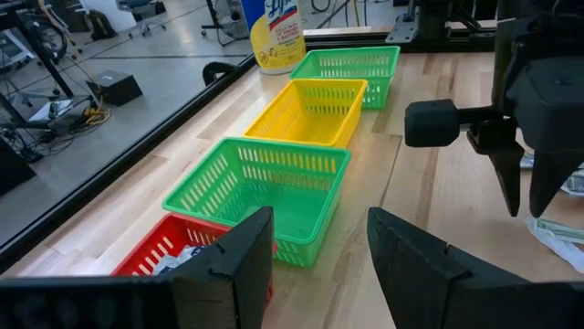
**Question:** Straight-line distance, gripper fingertips to the yellow bin at pixel 307,111 in centimeters?
**Answer:** 35.2 cm

